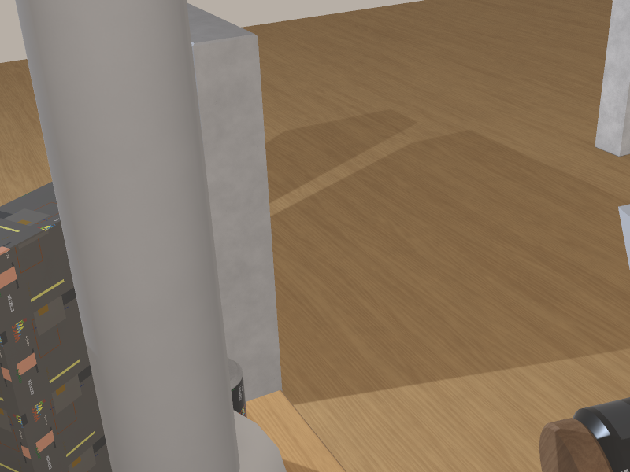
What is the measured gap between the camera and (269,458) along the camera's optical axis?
569 mm

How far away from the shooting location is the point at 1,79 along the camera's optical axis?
4374 mm

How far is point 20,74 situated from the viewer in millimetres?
4446

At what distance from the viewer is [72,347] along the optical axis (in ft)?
1.875

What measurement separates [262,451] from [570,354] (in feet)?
5.063

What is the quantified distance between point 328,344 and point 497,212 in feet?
3.002

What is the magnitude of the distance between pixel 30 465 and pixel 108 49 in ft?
1.058

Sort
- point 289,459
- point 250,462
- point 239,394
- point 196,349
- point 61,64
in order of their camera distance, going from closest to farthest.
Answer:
point 61,64 → point 196,349 → point 250,462 → point 239,394 → point 289,459

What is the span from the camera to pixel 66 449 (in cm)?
58.7

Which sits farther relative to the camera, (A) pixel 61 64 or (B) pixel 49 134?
(B) pixel 49 134

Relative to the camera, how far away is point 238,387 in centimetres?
66.2

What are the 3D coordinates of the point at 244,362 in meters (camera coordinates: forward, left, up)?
(1.765, 0.152, -0.272)

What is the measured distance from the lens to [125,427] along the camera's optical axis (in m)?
0.476

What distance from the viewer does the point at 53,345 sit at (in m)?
0.556

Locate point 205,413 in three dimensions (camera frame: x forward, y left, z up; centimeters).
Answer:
(48.2, 6.4, -10.4)

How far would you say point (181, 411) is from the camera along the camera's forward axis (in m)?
0.471

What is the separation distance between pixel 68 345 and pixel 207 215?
0.183 meters

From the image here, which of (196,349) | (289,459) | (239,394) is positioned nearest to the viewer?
(196,349)

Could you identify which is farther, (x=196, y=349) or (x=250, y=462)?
(x=250, y=462)

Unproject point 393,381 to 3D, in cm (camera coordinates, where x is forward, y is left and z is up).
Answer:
(189.1, -18.1, -33.7)

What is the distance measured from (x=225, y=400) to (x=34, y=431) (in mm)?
150

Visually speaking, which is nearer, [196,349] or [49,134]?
[49,134]

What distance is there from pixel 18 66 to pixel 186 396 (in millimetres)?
4545
